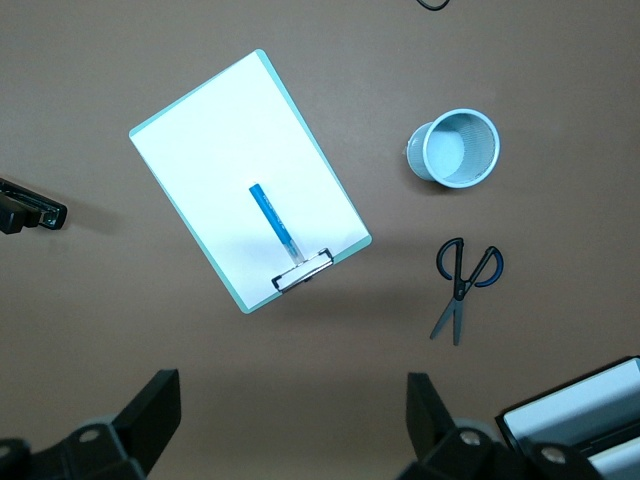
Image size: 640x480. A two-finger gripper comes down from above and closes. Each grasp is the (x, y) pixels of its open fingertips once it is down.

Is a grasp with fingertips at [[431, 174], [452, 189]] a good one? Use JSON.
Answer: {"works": false, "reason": "too_narrow"}

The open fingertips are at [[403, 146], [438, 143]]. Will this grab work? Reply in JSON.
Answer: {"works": true}

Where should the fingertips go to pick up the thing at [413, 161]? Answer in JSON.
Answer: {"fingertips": [[441, 195], [442, 168]]}

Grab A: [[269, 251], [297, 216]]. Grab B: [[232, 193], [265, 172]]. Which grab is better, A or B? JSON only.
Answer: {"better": "A", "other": "slips"}

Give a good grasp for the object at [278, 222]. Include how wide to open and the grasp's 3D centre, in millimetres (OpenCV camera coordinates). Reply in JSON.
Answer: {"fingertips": [[261, 225], [285, 210]], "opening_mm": 40, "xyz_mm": [-70, -34, 553]}

